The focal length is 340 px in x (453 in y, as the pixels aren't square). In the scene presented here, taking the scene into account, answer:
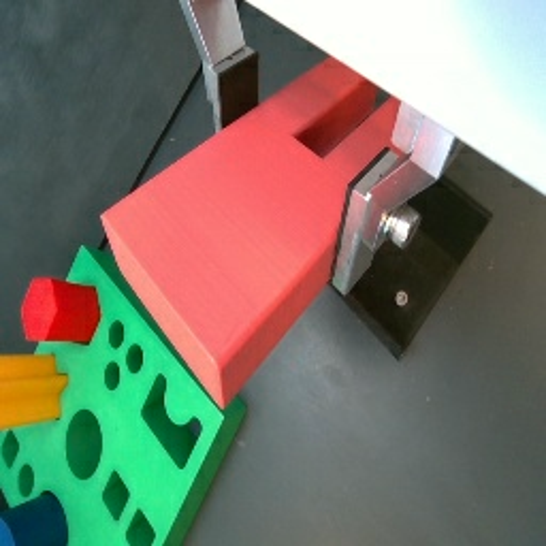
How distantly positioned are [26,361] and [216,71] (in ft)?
1.08

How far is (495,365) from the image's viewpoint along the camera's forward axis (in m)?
0.26

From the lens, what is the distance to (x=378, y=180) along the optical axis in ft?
0.36

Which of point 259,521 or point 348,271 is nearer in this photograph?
point 348,271

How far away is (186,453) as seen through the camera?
325 millimetres

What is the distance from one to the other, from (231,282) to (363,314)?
0.531 feet

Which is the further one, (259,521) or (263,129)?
(259,521)

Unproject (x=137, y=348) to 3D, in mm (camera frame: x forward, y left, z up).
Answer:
(348, 135, -58)

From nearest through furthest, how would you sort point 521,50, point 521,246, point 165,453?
point 521,50 → point 521,246 → point 165,453

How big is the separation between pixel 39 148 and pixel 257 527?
38.8 centimetres

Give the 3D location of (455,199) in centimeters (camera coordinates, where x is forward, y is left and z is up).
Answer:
(25.5, -14.5, 4.4)

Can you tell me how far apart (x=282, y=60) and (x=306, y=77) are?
0.21 meters

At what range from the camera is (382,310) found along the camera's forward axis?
29.2 cm

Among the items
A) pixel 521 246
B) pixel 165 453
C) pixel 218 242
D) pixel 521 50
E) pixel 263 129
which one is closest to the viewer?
pixel 521 50

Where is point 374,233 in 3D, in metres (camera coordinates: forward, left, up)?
(0.114, -0.037, 0.011)

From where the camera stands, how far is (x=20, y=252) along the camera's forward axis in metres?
0.40

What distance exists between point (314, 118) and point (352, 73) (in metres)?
0.04

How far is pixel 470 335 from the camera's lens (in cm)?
27.2

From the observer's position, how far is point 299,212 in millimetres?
128

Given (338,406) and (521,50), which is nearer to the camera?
(521,50)

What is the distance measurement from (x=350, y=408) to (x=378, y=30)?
0.27 meters

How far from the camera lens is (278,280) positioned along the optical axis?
4.43 inches

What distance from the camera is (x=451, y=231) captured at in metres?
0.27
